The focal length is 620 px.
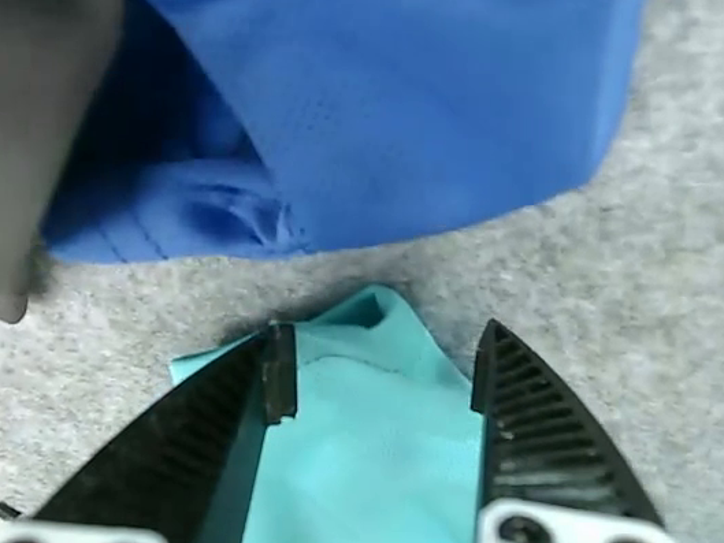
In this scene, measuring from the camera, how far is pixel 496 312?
12.9 cm

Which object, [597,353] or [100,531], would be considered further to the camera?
[597,353]

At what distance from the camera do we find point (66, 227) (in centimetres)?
9.6

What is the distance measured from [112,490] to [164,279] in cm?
5.9

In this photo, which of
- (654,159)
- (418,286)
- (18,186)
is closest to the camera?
(18,186)

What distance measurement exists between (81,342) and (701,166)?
5.39 inches

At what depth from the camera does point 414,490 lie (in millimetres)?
164

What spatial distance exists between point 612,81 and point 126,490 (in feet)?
0.263

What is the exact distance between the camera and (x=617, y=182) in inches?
4.22

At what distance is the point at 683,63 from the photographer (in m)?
0.094

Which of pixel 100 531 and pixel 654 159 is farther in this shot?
pixel 654 159

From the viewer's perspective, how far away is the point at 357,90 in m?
0.076

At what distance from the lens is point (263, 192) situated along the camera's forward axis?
10.3cm

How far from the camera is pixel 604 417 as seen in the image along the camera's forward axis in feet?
0.480

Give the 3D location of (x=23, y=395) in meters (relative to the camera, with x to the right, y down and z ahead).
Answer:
(-0.094, 0.035, 0.170)

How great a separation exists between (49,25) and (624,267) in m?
0.101

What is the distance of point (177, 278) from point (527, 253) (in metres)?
0.073

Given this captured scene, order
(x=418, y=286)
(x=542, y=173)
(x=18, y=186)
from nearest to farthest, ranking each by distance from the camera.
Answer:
(x=18, y=186), (x=542, y=173), (x=418, y=286)

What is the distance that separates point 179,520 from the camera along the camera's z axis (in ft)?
0.264

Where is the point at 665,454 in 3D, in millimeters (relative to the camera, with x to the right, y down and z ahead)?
(70, 42, 152)

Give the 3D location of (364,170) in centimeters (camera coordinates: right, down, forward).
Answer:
(0.0, -1.4, 8.3)

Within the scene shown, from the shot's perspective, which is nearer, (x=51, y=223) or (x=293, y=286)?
(x=51, y=223)

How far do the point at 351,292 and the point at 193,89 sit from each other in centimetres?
5.4
